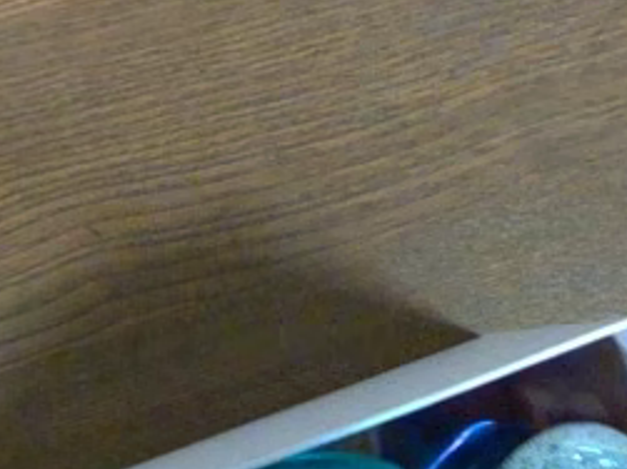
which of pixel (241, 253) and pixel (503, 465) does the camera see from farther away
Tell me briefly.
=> The more distant is pixel (241, 253).
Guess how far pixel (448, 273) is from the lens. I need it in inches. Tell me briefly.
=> It's roughly 11 inches from the lens.
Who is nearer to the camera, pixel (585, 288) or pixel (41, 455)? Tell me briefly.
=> I'd say pixel (41, 455).
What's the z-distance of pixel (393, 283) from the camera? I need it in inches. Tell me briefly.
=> It's roughly 11 inches from the lens.
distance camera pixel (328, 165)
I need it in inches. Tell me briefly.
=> I'd estimate 11 inches.
